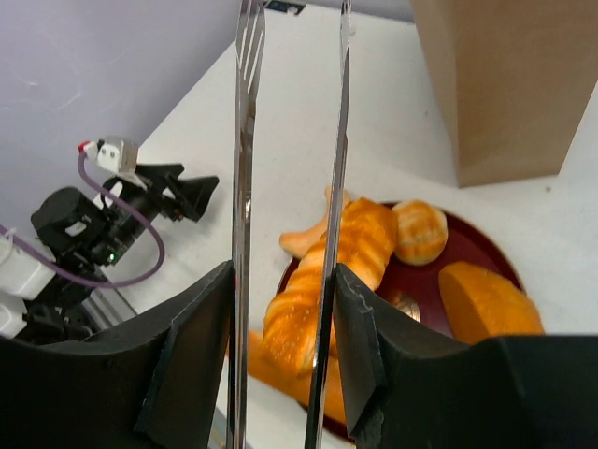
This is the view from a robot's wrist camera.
toward the tall brown kraft paper bag located at <511, 63>, the camera-relative depth direction for the plate located at <468, 245>: closer
In image terms, the vertical direction the tall brown kraft paper bag located at <511, 63> must move to reach the plate located at <468, 245> is down.
The way the tall brown kraft paper bag located at <511, 63> must go, vertically in the frame, to land at the bread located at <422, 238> is down.
To be in the horizontal centre of the wrist-camera image, the tall brown kraft paper bag located at <511, 63> would need to be nudged to the left.
